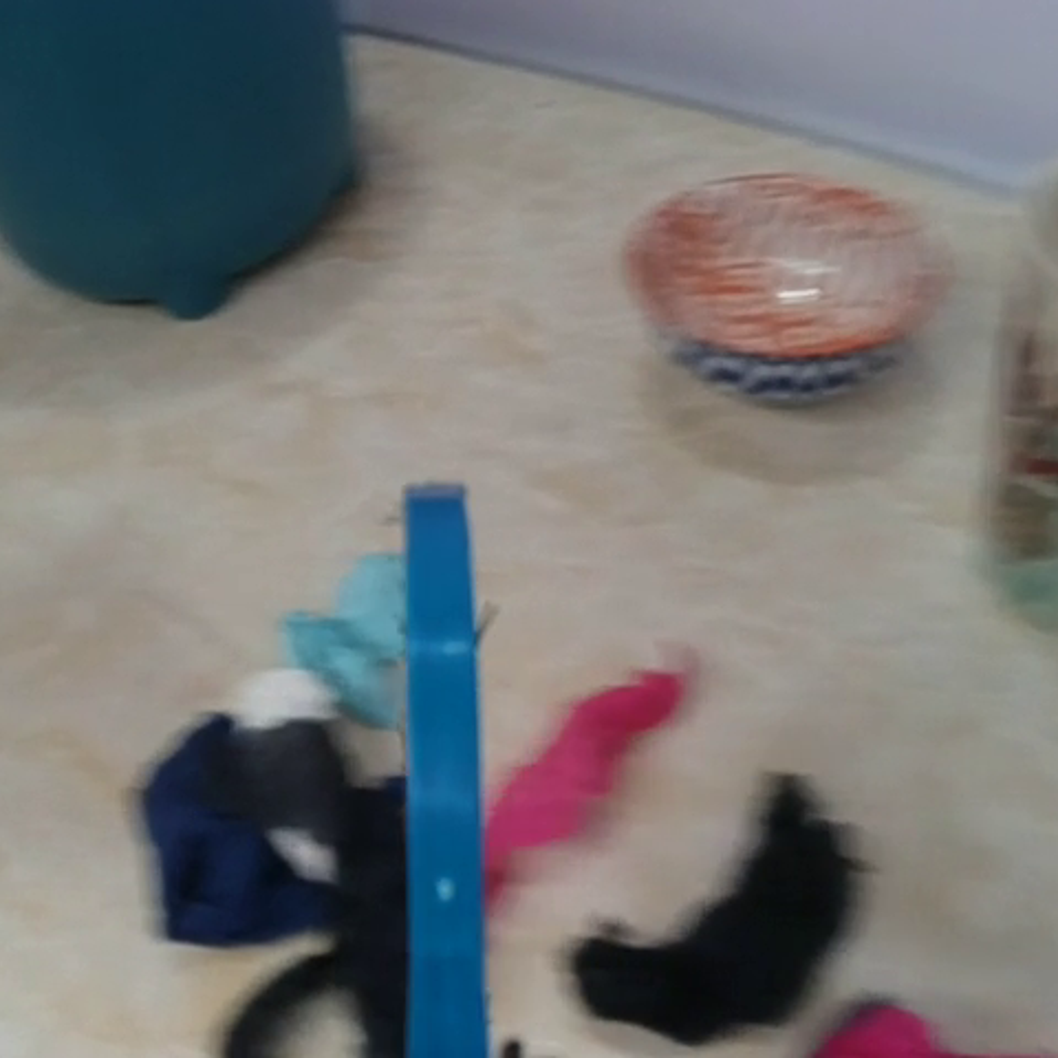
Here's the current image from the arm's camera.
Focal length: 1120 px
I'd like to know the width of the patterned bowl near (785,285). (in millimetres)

116

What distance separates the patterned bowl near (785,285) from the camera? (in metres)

0.458

